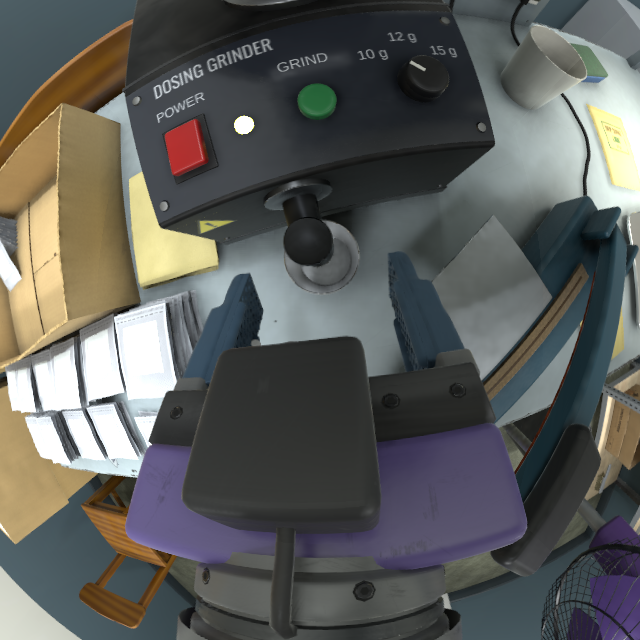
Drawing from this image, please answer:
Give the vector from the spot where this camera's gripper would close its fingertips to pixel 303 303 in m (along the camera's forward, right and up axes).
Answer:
(0.131, -0.018, -0.004)

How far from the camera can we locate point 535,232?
0.242m

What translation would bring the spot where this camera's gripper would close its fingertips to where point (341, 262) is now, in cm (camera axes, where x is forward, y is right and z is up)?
(12.1, 2.1, 3.6)

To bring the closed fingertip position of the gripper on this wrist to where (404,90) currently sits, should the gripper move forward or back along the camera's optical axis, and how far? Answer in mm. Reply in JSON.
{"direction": "back", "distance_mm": 38}

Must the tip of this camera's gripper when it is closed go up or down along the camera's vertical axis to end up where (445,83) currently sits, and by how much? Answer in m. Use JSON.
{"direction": "up", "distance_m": 0.107}

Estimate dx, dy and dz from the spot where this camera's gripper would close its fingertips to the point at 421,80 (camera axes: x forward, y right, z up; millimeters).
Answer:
(-51, 53, 106)

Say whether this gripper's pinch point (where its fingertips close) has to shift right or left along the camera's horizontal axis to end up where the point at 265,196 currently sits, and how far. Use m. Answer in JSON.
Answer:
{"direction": "left", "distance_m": 0.035}

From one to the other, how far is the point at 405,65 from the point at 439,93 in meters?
0.024

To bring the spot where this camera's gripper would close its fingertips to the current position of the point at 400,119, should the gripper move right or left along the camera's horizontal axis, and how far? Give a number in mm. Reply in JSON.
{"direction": "right", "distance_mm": 45}

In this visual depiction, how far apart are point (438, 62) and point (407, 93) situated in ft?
0.090

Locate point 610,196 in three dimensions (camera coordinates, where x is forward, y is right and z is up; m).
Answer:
(0.227, 0.420, 0.179)

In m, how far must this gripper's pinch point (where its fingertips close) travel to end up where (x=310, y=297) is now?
0.130

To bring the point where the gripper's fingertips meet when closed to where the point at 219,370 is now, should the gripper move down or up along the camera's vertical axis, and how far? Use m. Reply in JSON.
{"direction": "down", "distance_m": 0.031}

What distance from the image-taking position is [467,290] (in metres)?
0.204

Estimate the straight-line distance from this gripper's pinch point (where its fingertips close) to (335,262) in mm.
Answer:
127

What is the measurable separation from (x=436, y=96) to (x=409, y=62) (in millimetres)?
25

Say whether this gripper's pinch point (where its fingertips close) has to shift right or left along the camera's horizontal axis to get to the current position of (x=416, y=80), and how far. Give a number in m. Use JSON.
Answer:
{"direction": "right", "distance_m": 0.050}

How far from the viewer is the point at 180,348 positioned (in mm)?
259

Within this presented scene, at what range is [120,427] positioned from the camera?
31.5 centimetres

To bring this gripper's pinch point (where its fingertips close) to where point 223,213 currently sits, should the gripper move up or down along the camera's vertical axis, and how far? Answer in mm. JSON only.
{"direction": "up", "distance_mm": 51}
